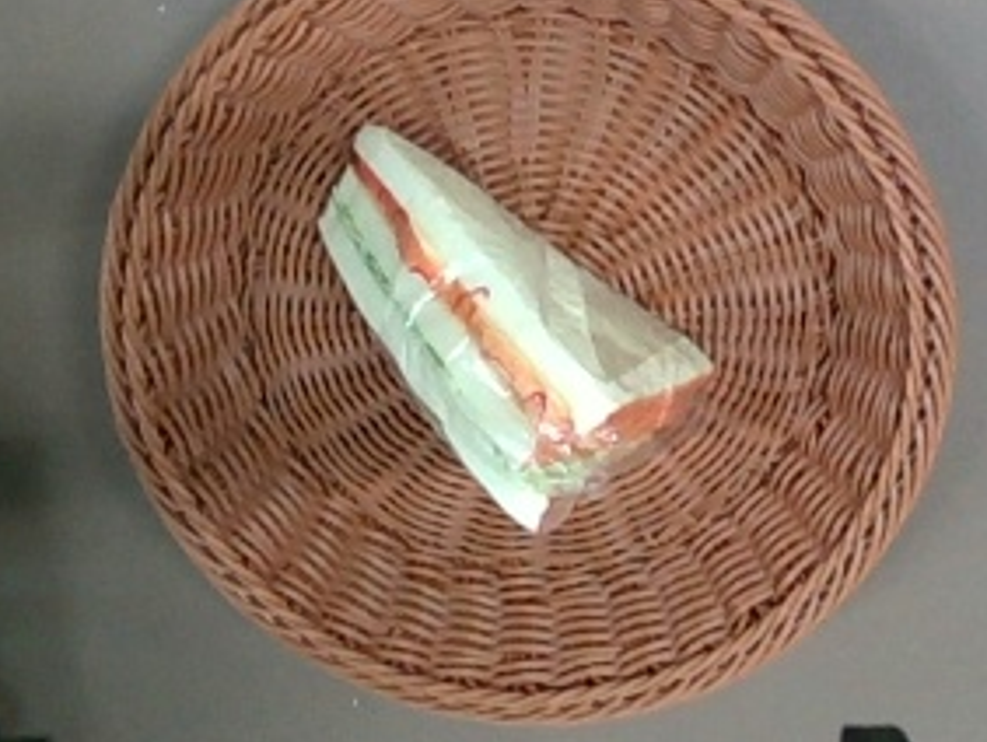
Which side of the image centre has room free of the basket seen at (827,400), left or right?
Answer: Left.
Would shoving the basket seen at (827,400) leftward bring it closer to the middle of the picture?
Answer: Yes.
